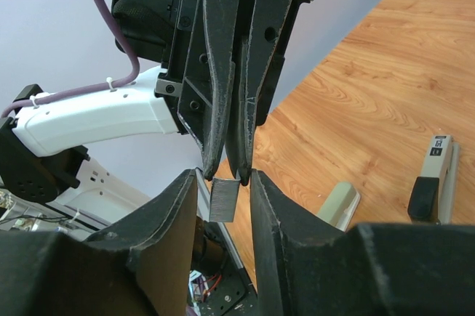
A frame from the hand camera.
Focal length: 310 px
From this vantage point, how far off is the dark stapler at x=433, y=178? Roughly 39.4 centimeters from the viewpoint.
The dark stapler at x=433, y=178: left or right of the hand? It's right for the dark stapler at x=433, y=178.
